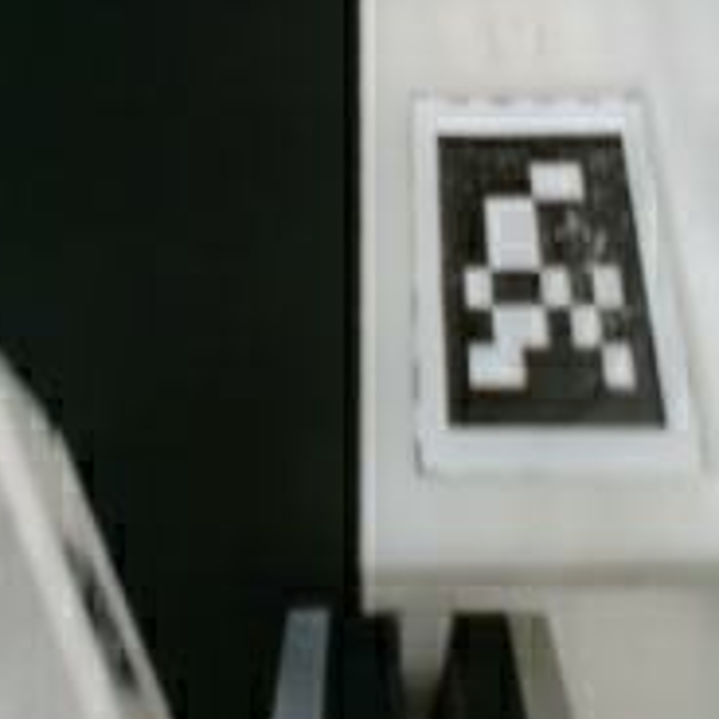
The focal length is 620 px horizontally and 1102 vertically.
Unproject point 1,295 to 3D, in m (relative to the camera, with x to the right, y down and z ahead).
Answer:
(-0.101, -0.010, 0.180)

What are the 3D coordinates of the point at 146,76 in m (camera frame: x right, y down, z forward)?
(-0.067, -0.050, 0.197)

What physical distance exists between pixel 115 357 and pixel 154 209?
0.028 meters

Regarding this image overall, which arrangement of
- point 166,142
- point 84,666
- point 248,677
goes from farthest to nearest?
point 166,142
point 248,677
point 84,666

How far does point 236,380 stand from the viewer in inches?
6.83

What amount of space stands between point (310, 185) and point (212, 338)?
0.128ft

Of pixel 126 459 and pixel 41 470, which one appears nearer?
pixel 41 470

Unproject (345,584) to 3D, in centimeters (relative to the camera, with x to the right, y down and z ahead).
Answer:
(-0.4, 3.3, 16.1)

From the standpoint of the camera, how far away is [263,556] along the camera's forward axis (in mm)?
163

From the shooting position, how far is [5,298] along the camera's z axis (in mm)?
179

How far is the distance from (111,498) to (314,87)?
0.091 meters

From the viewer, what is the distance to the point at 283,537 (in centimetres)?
16.4

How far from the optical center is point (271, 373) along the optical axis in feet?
0.570

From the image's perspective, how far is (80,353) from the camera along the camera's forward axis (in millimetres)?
175

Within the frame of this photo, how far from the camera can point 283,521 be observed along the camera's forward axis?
6.49 inches

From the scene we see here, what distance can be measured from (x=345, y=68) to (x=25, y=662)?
129 mm

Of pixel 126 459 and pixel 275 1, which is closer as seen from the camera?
pixel 126 459

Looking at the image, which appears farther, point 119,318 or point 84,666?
point 119,318

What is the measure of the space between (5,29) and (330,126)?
0.106 m

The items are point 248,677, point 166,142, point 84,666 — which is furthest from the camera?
point 166,142

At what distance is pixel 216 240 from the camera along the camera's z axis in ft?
0.601

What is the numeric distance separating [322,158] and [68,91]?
8.0 centimetres

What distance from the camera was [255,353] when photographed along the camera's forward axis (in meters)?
0.175
